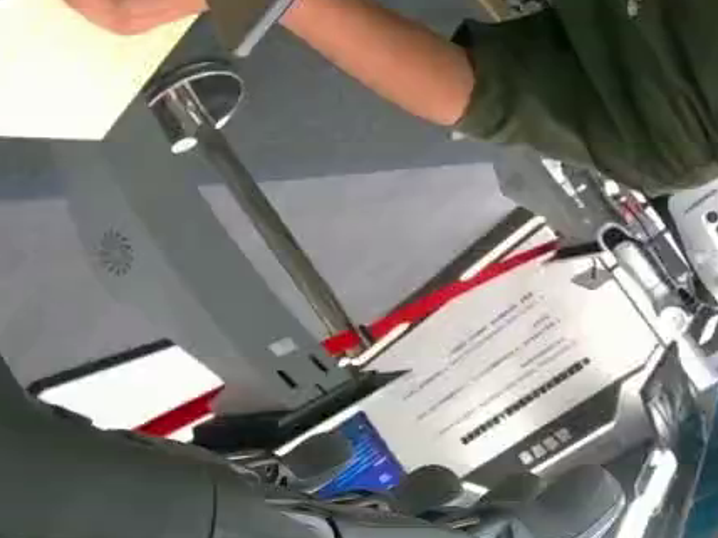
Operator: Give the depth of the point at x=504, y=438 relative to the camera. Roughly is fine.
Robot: ~5.80 meters
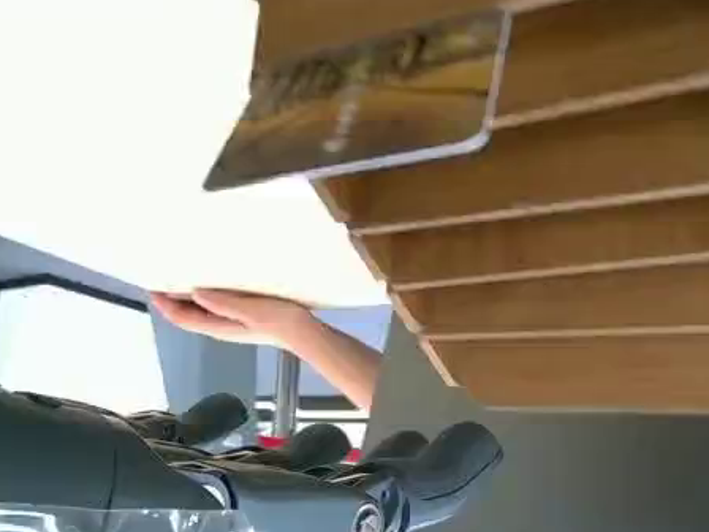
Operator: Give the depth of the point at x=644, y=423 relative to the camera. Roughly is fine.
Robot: ~0.30 meters
